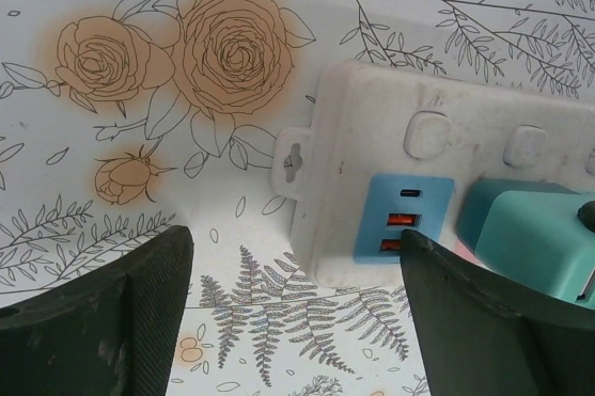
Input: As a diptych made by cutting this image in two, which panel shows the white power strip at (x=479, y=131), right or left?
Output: Right.
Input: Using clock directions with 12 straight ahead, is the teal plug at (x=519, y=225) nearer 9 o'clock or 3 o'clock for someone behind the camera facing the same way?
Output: 3 o'clock.
